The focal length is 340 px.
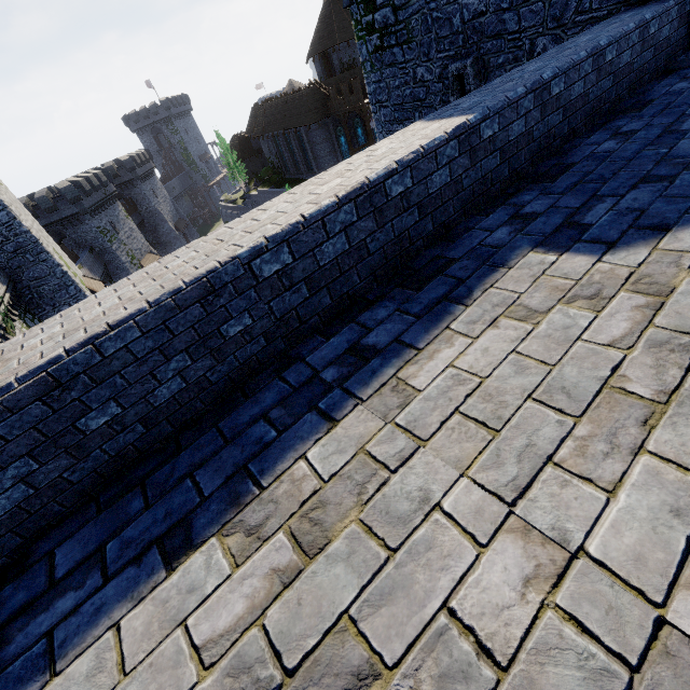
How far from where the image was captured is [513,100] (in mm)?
3992

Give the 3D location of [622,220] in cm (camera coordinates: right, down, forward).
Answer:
(257, -115, 320)

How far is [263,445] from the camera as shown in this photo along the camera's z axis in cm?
246

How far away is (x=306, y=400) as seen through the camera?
8.80 ft

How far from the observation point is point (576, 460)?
69.3 inches

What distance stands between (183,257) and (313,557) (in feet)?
8.21

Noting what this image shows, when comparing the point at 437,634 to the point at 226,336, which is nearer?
the point at 437,634

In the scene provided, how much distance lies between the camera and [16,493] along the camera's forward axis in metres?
2.24

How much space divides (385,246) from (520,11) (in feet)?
27.7

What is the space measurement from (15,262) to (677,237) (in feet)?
93.5

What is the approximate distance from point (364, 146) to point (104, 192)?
1349 inches

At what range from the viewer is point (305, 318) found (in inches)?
126

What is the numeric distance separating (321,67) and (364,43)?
44.6 meters

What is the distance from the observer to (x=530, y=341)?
7.99 feet

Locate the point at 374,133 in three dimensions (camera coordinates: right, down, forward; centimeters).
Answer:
(394, -2813, 4581)

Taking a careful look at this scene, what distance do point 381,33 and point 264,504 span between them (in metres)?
13.3

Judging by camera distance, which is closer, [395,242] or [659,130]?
[395,242]

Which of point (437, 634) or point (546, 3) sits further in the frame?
point (546, 3)

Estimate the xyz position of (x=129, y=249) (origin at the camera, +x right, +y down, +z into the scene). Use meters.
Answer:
(-29.38, -13.03, 47.12)

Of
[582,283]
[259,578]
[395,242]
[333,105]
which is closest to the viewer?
[259,578]

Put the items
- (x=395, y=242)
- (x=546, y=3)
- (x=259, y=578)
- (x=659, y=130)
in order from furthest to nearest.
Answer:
(x=546, y=3), (x=659, y=130), (x=395, y=242), (x=259, y=578)

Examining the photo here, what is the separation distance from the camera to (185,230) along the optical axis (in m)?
69.1

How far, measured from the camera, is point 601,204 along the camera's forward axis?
11.6ft
